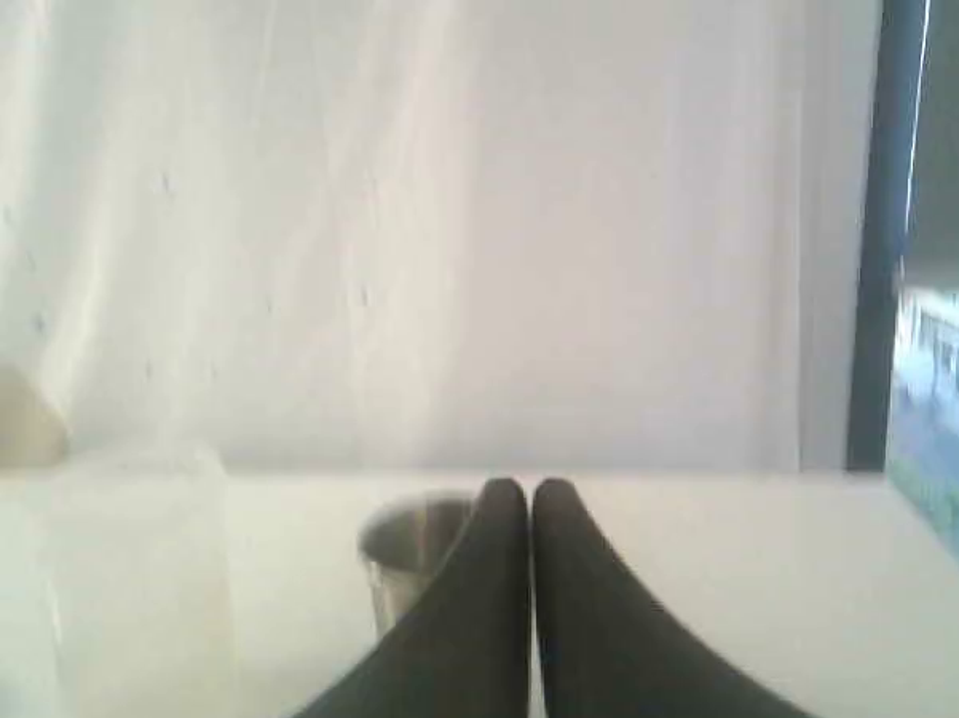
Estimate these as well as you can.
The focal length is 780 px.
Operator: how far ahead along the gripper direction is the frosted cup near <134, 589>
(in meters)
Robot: Close to 0.248 m.
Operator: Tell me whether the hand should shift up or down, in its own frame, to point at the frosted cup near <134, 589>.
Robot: The gripper should go down.
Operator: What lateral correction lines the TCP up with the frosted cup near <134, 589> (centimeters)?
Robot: My estimate is 19.5 cm left.
